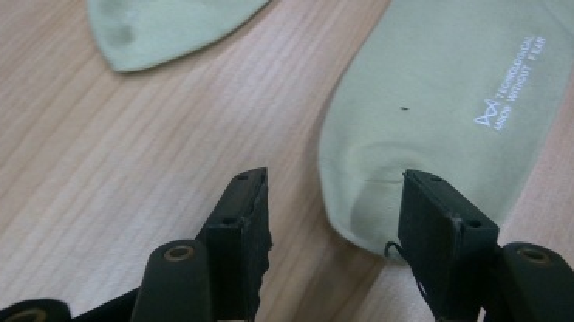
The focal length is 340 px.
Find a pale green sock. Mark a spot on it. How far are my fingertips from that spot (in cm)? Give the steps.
Where the fingertips would meet: pixel (333, 208), depth ≈ 11.4 cm
Pale green sock: pixel (447, 99), depth ≈ 13.3 cm
Ahead = object depth - fingertip depth = 13.3 - 11.4 = 1.9 cm
Right of the fingertips ≈ 4.7 cm
Down from the fingertips ≈ -4.2 cm
Total distance = √(ahead² + right² + down²) = √(1.9² + 4.7² + (-4.2)²) = 6.6 cm
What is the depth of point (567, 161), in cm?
13.0
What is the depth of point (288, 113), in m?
0.133
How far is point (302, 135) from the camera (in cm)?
13.0
